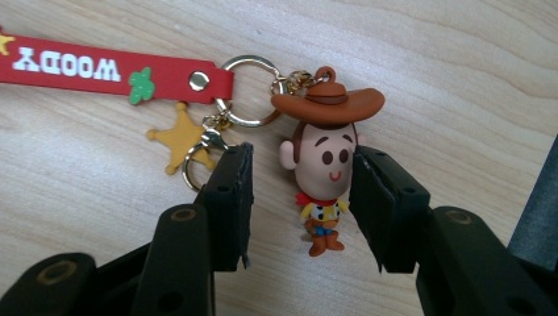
Locate a cowboy keychain with one point. (Use "None" if it's out of view.)
[325, 169]
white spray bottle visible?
Nope
Work out how far the point at [262, 183] is from the camera's viewpoint.
Approximately 12.5 centimeters
